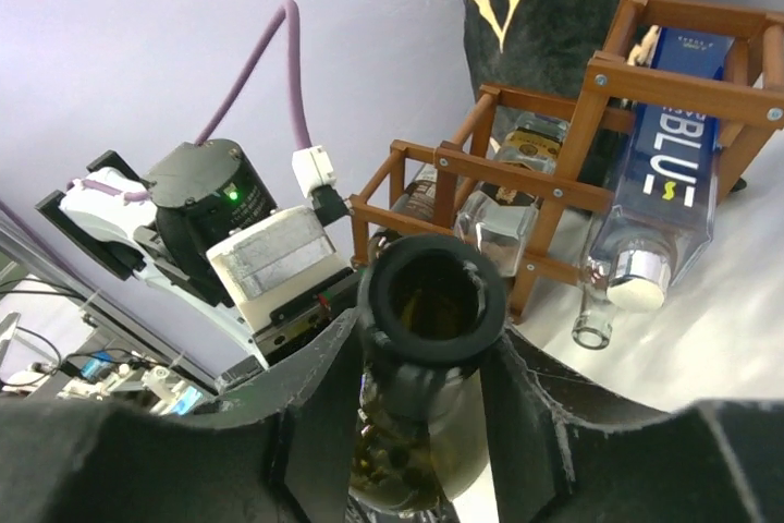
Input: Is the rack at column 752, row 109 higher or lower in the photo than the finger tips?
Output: The rack at column 752, row 109 is higher in the photo.
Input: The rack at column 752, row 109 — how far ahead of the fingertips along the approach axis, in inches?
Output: About 6.8 inches.
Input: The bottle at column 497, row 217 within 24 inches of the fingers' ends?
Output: yes
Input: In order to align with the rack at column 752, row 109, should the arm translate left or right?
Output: Right for the rack at column 752, row 109.
